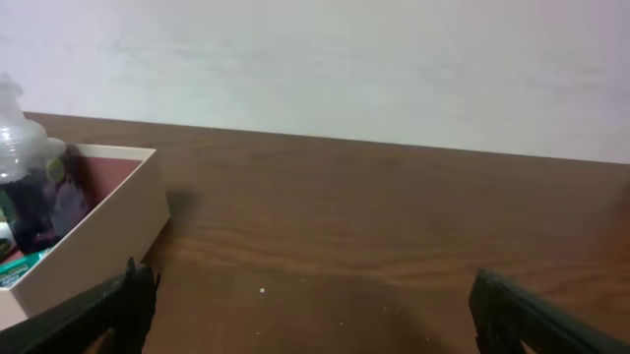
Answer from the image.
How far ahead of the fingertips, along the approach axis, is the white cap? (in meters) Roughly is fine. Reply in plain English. Looks like 0.20 meters.
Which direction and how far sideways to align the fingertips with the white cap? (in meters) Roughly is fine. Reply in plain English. Just about 0.26 meters to the left.
